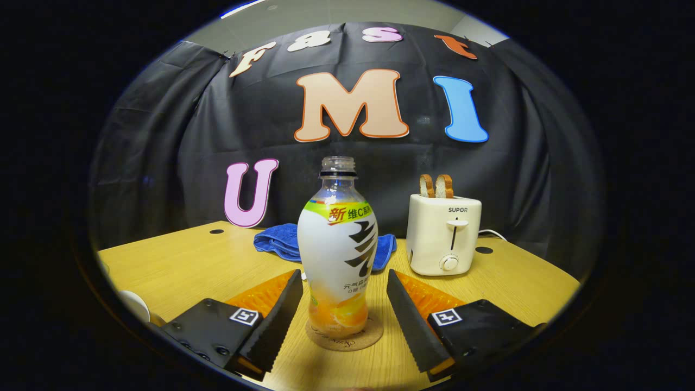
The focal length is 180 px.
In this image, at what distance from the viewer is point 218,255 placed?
352mm

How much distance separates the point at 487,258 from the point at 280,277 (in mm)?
493

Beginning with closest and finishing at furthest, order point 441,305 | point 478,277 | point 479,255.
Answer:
point 441,305
point 478,277
point 479,255

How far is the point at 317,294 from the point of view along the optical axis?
5.35 inches

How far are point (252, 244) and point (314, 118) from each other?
1.820ft

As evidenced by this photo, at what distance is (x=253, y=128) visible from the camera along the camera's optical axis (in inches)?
27.20

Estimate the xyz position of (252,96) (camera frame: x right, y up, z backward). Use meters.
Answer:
(-0.500, 0.614, -0.664)

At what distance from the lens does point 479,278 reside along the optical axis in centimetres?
25.4

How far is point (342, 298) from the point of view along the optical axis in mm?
131

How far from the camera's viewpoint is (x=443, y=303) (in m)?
0.082

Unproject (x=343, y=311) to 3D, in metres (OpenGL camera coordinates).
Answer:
(-0.004, -0.121, -0.135)

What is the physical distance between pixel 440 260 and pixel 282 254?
360 millimetres

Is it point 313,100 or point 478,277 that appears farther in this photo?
point 313,100

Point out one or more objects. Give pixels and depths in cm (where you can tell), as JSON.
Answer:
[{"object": "water bottle", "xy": [337, 244]}, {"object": "round cork coaster", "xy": [344, 335]}, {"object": "counter", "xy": [190, 266]}, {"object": "white toaster", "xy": [443, 233], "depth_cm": 27.4}]

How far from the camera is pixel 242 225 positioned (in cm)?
67.8

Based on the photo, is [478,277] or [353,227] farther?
[478,277]

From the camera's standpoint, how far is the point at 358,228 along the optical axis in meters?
0.126
